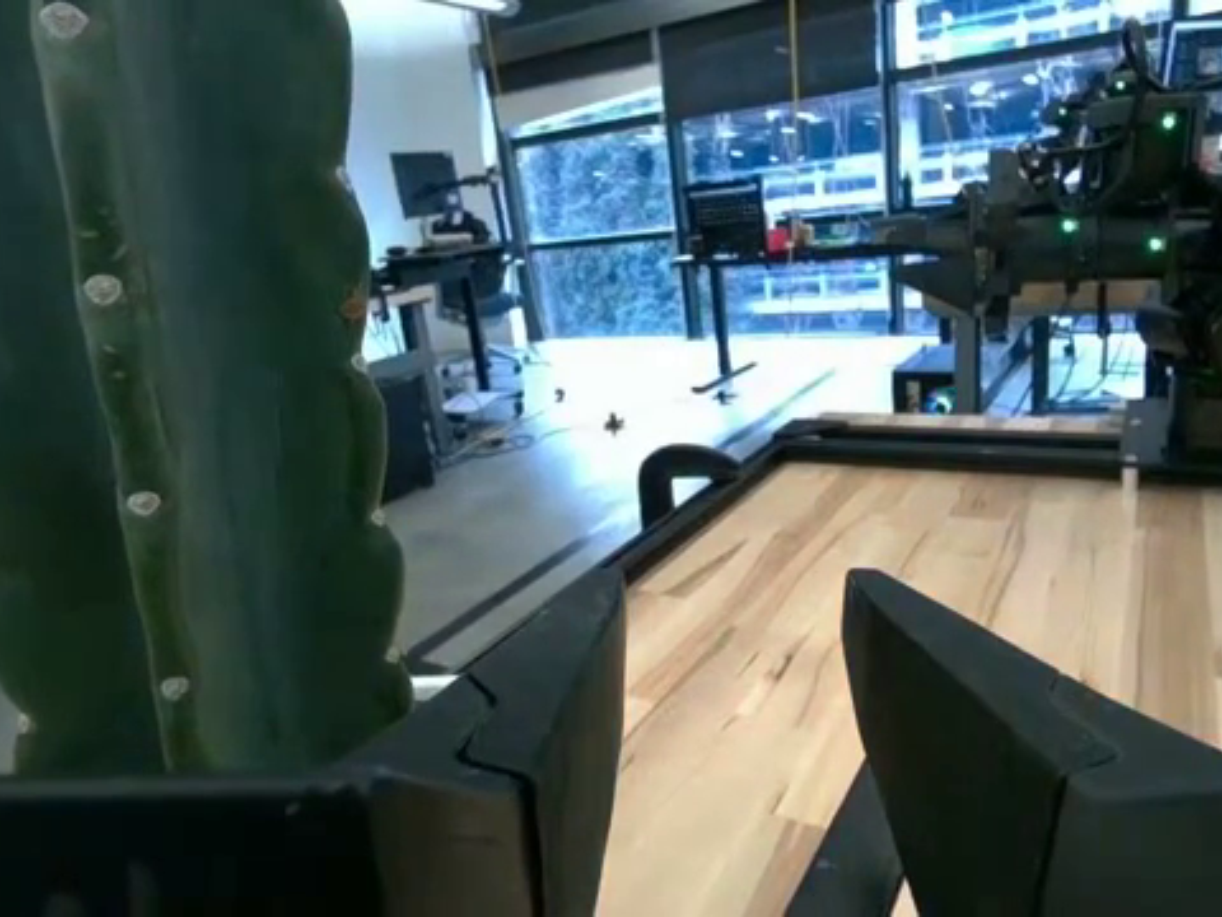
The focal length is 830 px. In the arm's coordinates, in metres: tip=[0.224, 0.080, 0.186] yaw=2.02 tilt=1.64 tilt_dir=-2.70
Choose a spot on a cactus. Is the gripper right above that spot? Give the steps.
Cactus: at (197, 85)
Spot straight below the gripper: below the picture
Error right in the picture ≈ -0.068 m
Error up in the picture ≈ 0.024 m
Picture right, in the arm's axes = (cos(yaw), sin(yaw)) = (cos(2.02), sin(2.02)) = (-0.434, 0.901)
Picture up, in the arm's axes = (-sin(yaw), cos(yaw)) = (-0.901, -0.434)
Move = error right × picture right + error up × picture up = -0.068 × (-0.434, 0.901) + 0.024 × (-0.901, -0.434) = (0.008, -0.072) m
Goal = tip + move = (0.224, 0.080) + (0.008, -0.072) = (0.232, 0.008) m
Length of the move = √(0.008² + (-0.072)²) = 0.072 m
Lined up (within 0.02 m)? 0.072 ≥ 0.02, so no
